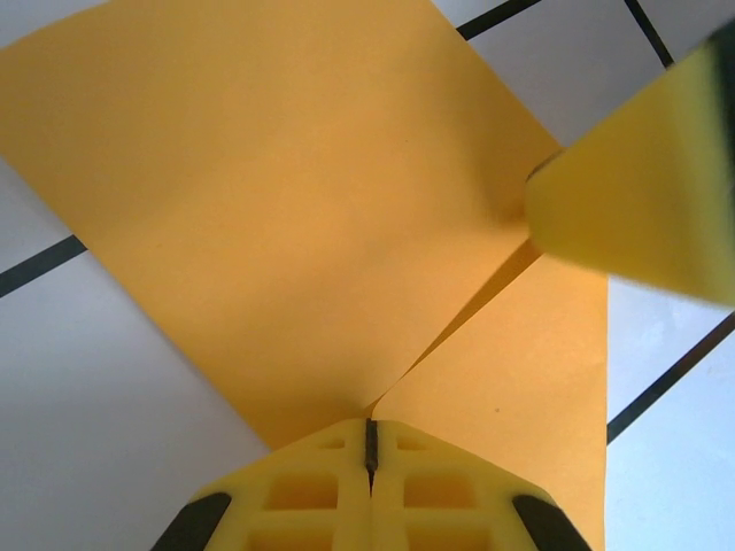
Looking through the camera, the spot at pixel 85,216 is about 8.8 cm away.
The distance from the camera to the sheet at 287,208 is 9.7 cm.
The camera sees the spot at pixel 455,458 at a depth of 7.4 cm.
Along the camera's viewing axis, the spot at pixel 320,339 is 9.6 cm out.
